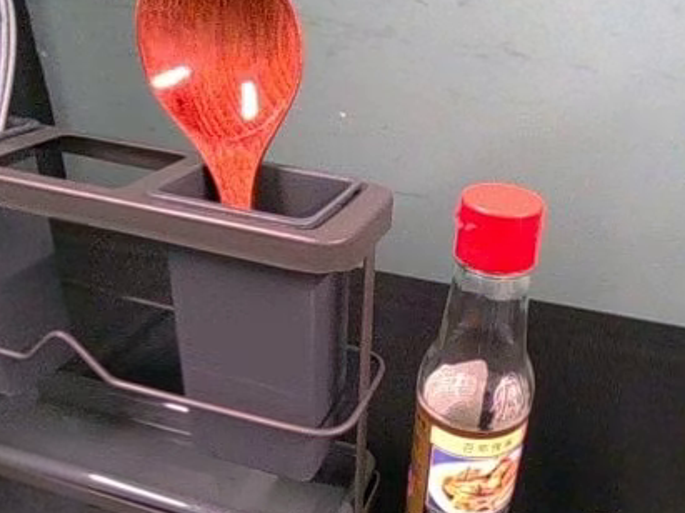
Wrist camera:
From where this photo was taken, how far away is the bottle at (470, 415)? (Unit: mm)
236 millimetres.
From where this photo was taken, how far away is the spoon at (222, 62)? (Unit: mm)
256 millimetres.
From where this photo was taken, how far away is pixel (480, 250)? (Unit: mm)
218 millimetres.
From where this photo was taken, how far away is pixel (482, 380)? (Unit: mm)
233 millimetres.
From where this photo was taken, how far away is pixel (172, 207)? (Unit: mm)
224 millimetres.
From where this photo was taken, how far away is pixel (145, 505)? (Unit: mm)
300 millimetres.
